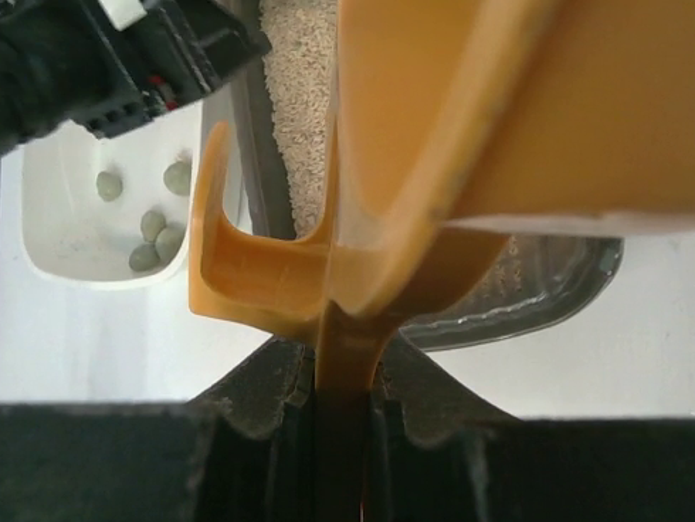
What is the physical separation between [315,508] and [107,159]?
24.57 inches

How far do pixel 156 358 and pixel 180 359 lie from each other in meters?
0.037

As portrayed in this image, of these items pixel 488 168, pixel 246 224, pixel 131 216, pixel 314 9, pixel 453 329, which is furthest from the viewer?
pixel 131 216

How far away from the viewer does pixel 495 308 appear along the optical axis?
333 mm

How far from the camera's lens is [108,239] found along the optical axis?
632 mm

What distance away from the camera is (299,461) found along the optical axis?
86 mm

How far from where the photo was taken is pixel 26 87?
0.844 ft

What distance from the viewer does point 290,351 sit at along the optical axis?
11.0 cm

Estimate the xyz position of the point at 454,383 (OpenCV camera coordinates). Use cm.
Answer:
(1.8, 2.1, 9.6)

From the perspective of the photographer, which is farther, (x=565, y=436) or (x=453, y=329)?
(x=453, y=329)

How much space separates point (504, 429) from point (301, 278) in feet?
0.235

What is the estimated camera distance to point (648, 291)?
13.76 inches

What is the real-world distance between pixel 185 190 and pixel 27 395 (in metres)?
0.385

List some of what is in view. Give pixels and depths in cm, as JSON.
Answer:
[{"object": "scoop", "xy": [356, 263], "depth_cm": 8.5}]

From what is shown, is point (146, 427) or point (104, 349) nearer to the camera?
point (146, 427)

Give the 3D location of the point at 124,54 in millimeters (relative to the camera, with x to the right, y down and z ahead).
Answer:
(-116, -107, 281)

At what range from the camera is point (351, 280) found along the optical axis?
8.7 cm

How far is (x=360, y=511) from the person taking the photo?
99mm
